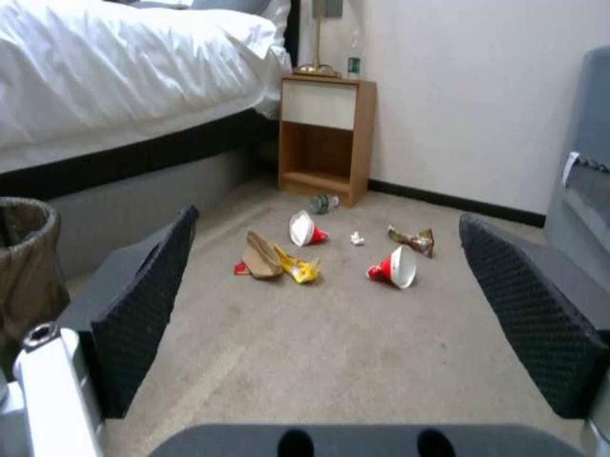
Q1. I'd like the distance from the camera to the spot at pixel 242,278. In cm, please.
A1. 85.9

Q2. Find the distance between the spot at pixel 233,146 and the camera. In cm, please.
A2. 124.6

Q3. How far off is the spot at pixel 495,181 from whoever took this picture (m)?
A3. 1.333

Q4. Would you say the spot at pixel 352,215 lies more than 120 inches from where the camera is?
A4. no

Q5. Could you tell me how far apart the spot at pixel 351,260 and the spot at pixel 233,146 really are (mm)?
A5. 608

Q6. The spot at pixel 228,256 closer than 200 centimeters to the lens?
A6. yes

